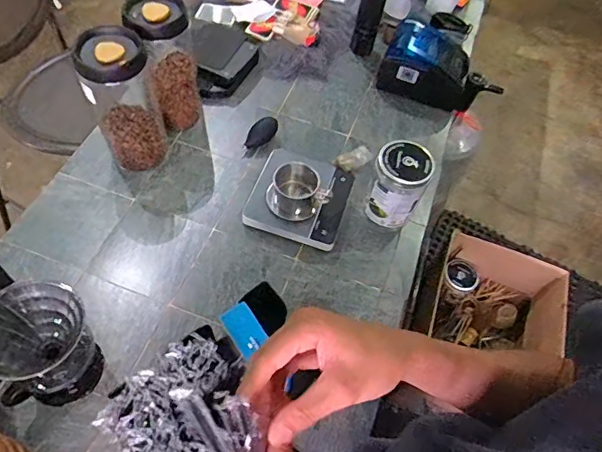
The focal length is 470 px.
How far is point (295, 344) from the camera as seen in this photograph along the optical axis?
35.7 centimetres

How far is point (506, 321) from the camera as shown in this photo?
1.326 m

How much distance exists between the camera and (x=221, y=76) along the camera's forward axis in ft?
3.098

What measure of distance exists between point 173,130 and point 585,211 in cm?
213.2

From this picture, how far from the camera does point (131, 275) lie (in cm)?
73.8

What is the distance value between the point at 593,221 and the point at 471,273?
1.347m

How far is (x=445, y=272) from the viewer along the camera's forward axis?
1274 millimetres

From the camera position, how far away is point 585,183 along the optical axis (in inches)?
92.34

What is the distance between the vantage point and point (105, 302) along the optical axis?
709mm

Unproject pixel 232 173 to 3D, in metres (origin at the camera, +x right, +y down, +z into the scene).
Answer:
(-0.126, -0.097, 0.862)

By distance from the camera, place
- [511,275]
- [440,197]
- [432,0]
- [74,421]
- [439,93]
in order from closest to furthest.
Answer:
[74,421], [439,93], [432,0], [511,275], [440,197]

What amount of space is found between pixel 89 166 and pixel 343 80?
0.544 meters

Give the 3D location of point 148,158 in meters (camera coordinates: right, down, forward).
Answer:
(-0.266, -0.117, 0.820)

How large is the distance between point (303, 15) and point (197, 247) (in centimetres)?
62.5

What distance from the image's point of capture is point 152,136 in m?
0.826

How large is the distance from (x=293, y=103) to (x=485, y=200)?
1473 millimetres

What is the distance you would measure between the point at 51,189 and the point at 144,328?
12.56 inches

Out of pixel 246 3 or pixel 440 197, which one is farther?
pixel 440 197

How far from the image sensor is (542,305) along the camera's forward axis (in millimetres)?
1326

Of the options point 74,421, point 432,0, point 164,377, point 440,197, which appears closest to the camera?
point 164,377

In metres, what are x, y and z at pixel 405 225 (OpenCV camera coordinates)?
(0.184, -0.001, 0.831)

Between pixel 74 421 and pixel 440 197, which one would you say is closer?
pixel 74 421

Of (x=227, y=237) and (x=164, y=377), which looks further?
(x=227, y=237)
